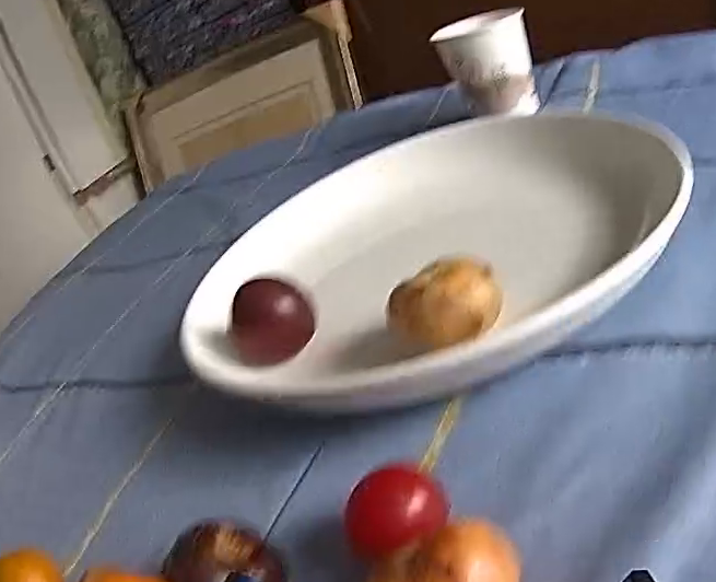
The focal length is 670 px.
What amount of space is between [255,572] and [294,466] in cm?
6.8

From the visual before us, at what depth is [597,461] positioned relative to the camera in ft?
0.645

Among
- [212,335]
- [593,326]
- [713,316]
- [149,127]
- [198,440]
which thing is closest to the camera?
[713,316]

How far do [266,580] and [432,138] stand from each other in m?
0.306

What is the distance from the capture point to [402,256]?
367 millimetres

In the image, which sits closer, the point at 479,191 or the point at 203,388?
the point at 203,388

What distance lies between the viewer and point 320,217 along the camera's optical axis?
1.376ft

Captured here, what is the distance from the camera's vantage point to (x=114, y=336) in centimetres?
47.1

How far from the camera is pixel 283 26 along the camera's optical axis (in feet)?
4.882

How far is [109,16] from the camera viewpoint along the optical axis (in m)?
1.683

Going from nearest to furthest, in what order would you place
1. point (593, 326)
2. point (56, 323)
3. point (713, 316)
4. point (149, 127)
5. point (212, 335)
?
point (713, 316), point (593, 326), point (212, 335), point (56, 323), point (149, 127)

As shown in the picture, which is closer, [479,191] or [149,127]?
[479,191]

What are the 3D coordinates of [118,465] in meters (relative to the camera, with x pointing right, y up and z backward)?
(-0.123, -0.083, -0.319)

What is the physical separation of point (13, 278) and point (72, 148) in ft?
1.210

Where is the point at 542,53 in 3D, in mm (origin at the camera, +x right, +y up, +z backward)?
(348, 484, -1249)

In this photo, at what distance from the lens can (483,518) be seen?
197mm

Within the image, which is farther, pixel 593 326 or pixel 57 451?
pixel 57 451

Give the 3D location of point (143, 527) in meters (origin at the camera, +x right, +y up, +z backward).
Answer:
(-0.094, -0.097, -0.265)

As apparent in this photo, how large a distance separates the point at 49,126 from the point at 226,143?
46.9 centimetres

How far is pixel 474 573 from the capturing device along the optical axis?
15.3 cm

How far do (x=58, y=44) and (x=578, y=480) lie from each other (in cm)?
175.9

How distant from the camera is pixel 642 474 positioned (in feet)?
0.604
